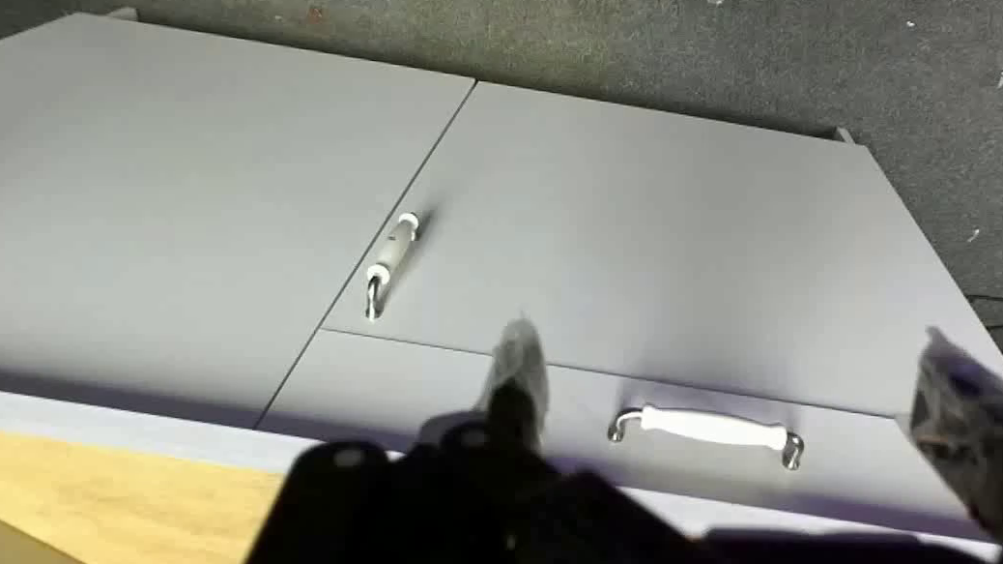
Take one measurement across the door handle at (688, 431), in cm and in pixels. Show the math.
Actual size ≈ 12.9 cm
Edge pixels: (615, 420), (803, 449)
Size in the image = √((803 - 615)² + (449 - 420)²) = 190 px
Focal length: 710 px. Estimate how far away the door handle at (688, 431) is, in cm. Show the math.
Depth = focal length · actual size / size in the image = 710 · 12.9 / 190 = 48.2 cm
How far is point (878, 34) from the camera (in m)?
1.005
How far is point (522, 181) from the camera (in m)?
0.748
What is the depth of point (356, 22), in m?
1.028
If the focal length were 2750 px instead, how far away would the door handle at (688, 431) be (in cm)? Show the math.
Depth = focal length · actual size / size in the image = 2750 · 12.9 / 190 = 186.7 cm
